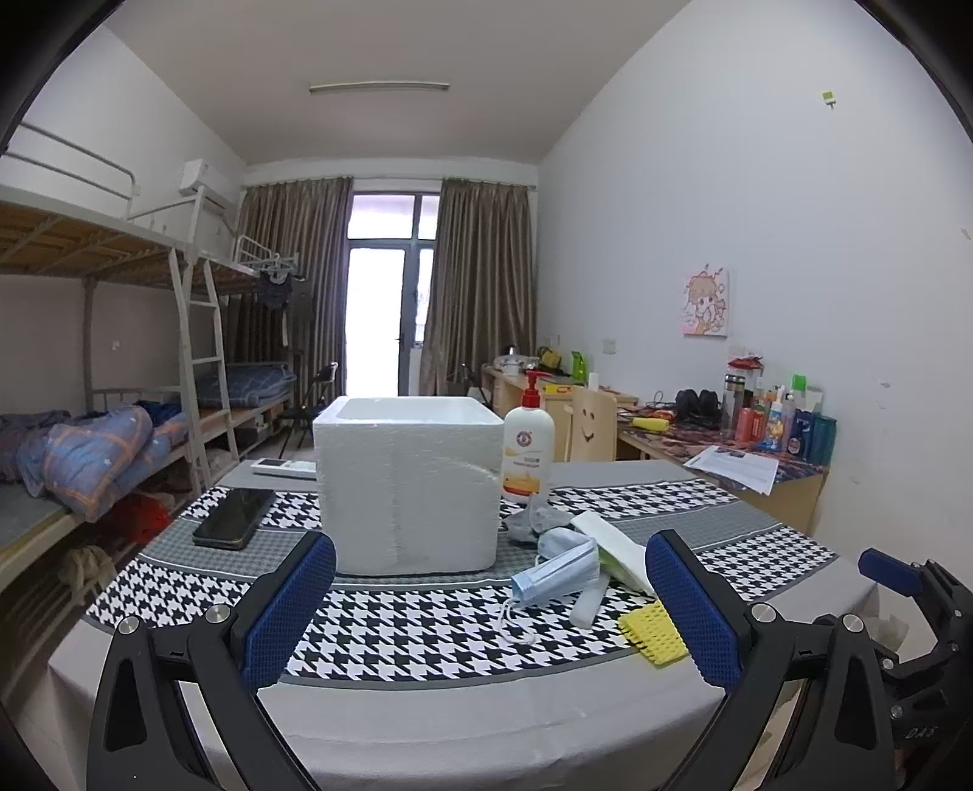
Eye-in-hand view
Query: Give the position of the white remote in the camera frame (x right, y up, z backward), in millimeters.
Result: (-349, -75, -568)
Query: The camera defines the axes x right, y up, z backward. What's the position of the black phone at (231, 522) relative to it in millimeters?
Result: (-323, -123, -374)
